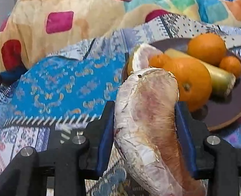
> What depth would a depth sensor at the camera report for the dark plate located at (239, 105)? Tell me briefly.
Estimated at 194 millimetres.
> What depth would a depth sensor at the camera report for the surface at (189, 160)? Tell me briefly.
Estimated at 75 millimetres.
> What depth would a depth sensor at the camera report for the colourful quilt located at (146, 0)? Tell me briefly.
Estimated at 476 millimetres.
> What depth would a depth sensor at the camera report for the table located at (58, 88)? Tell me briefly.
Estimated at 283 millimetres.
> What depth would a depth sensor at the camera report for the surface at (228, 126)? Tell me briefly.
Estimated at 197 millimetres.
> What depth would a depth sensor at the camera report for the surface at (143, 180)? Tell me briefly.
Estimated at 83 millimetres.
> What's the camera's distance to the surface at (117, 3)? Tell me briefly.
About 514 millimetres.
